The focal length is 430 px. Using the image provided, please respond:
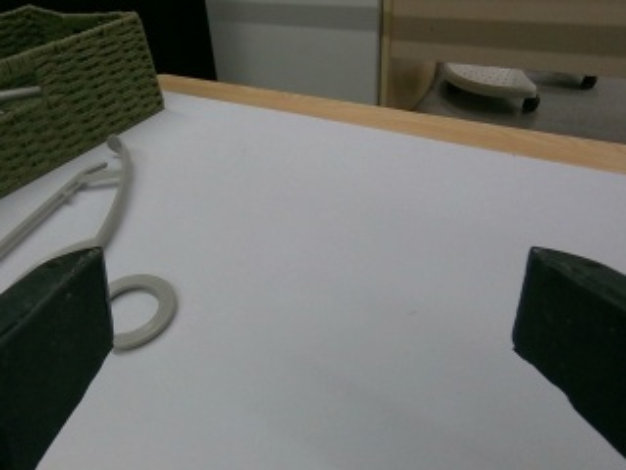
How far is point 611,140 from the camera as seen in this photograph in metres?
1.552

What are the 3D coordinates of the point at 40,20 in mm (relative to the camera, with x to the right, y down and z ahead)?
(-403, -317, 589)

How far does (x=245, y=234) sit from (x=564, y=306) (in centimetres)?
27.8

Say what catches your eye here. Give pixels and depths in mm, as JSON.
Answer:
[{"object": "hook", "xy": [143, 312], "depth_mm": 282}]

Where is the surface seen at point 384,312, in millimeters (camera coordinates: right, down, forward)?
(44, 49, 274)

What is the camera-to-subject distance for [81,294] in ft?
0.245

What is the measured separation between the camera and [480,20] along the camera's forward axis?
130.7 centimetres

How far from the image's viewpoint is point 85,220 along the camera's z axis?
0.370 meters

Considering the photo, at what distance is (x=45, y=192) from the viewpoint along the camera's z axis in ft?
1.351

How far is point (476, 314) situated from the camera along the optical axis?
270mm

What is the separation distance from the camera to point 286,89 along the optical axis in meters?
1.670

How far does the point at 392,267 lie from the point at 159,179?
251 mm

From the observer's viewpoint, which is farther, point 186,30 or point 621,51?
point 186,30

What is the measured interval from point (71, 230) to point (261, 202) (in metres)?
0.171

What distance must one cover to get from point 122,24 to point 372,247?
396 millimetres

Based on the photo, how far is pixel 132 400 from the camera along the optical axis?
0.764 feet

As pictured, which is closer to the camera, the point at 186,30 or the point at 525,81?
the point at 186,30

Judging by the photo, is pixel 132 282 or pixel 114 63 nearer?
pixel 132 282
